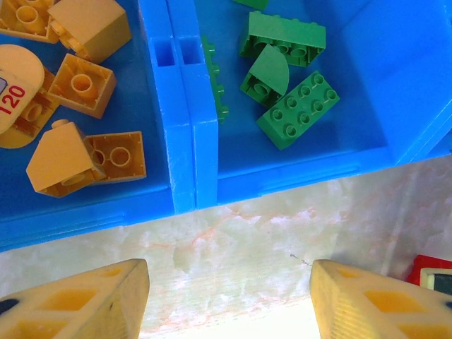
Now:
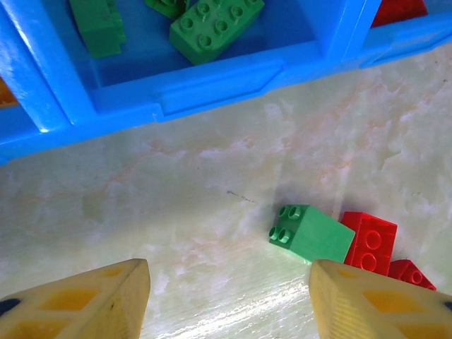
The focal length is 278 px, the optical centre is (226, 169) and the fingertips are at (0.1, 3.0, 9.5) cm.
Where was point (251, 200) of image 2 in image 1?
[309, 264]
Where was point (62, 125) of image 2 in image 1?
[190, 209]
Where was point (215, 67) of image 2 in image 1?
[306, 167]
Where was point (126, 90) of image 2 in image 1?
[239, 182]
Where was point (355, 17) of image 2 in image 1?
[429, 136]
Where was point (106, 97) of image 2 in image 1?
[225, 187]
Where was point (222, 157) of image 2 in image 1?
[289, 224]
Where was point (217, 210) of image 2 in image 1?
[280, 270]
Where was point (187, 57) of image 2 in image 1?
[271, 139]
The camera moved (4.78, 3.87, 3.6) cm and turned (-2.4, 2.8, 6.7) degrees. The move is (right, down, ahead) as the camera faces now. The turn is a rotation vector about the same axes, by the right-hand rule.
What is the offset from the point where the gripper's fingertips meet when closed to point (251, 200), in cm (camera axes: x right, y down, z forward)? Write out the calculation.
Same point in image 1: (309, 264)
Lens distortion: small
With the camera's turn undone = (309, 264) rotated by (2.4, -2.8, -6.7) degrees = (303, 241)
Parallax in x = 303 - 251 = 52 px
Pixels from centre = 303 - 226 = 77 px
Depth = (focal length * move right - pixels from centre * move ahead) / parallax = (278 * 4.78 - 77 * 3.6) / 52 = (1328.84 - 277.2) / 52 = 1051.64 / 52 = 20.2 cm
Right of the camera = (x - centre x) * depth / focal length = (251 - 226) * 20.2 / 278 = 1.8 cm
Down from the camera = (y - centre y) * depth / focal length = (200 - 169) * 20.2 / 278 = 2.3 cm
From the fingertips = (right, down, depth) - fingertips = (1.8, 2.3, 20.2) - (0.1, 3.0, 9.5) = (1.7, -0.7, 10.7) cm
Between the fingers? no
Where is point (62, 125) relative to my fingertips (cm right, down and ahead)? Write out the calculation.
Same point in image 1: (190, 209)
Lens distortion: small
With the camera's turn undone = (190, 209) rotated by (2.4, -2.8, -6.7) degrees = (181, 202)
Parallax in x = 181 - 62 = 119 px
Pixels from centre = 181 - 226 = -45 px
Depth = (focal length * move right - pixels from centre * move ahead) / parallax = (278 * 4.78 - (-45) * 3.6) / 119 = (1328.84 - (-162)) / 119 = 1490.84 / 119 = 12.5 cm
Right of the camera = (x - centre x) * depth / focal length = (62 - 226) * 12.5 / 278 = -7.4 cm
Down from the camera = (y - centre y) * depth / focal length = (125 - 169) * 12.5 / 278 = -2.0 cm
From the fingertips = (right, down, depth) - fingertips = (-7.4, -2.0, 12.5) - (0.1, 3.0, 9.5) = (-7.5, -5.0, 3.0) cm
Between the fingers? no
